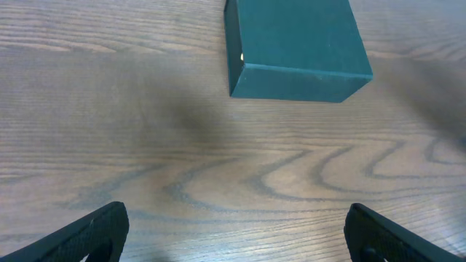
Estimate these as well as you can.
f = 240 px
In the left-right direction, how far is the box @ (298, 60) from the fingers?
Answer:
8.7 centimetres to the right.
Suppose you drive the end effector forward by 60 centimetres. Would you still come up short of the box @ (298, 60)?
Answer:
No.
